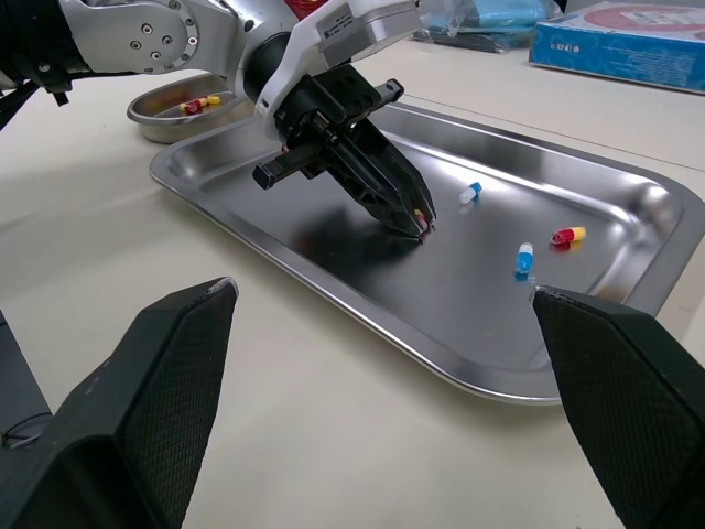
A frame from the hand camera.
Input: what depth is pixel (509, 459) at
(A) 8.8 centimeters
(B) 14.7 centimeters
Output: B
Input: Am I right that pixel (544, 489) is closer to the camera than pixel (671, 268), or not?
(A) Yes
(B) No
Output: A
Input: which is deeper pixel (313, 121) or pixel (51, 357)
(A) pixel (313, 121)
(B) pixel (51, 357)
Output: A
